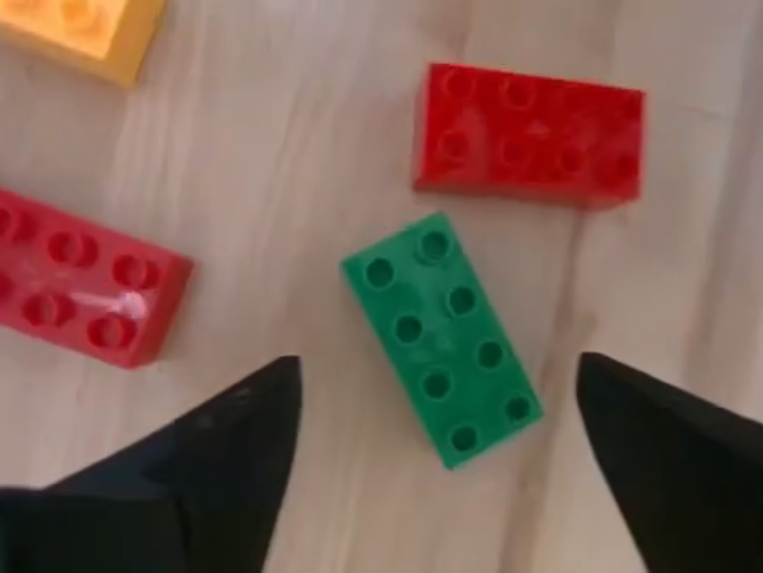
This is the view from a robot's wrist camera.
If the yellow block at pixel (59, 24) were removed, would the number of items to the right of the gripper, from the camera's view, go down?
no
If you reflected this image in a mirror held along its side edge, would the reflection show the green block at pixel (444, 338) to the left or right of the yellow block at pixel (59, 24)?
left
